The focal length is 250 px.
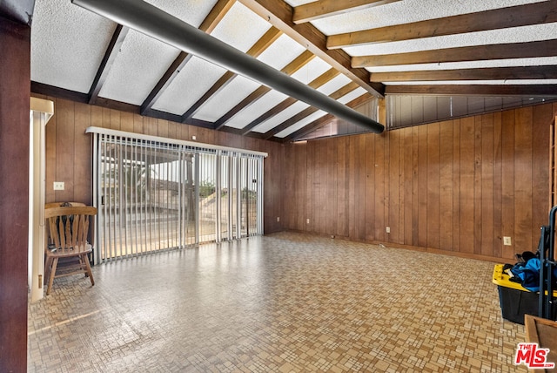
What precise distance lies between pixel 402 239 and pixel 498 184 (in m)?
1.88

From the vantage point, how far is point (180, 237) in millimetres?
5020

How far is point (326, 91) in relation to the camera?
5.20m

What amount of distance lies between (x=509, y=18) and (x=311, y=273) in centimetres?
354

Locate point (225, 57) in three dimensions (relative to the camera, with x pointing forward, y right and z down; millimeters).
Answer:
(2572, -533, -1309)

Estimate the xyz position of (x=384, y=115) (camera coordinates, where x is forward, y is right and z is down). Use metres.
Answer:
(5.50, 2.29, -1.54)

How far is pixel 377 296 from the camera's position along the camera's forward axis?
2.91 m

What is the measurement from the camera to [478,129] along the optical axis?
4.41 m

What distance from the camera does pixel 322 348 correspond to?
1968mm

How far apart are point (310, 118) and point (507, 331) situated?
5.27m

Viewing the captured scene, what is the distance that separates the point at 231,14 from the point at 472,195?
4.77 meters

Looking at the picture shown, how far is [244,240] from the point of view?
19.6 feet

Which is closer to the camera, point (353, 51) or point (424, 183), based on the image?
point (353, 51)

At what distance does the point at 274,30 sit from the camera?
126 inches

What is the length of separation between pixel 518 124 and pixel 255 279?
15.5ft

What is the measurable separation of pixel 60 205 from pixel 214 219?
2.67m

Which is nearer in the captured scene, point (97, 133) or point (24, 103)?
point (24, 103)

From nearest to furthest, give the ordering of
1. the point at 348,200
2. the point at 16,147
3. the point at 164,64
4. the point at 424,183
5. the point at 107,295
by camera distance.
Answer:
the point at 16,147
the point at 107,295
the point at 164,64
the point at 424,183
the point at 348,200

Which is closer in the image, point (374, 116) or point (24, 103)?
point (24, 103)

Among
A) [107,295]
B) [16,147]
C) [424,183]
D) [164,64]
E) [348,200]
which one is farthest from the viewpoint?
[348,200]

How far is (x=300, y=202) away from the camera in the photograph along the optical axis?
6.98 meters

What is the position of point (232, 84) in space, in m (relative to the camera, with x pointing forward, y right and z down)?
(4.40, -0.79, -1.76)

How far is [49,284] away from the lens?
289cm
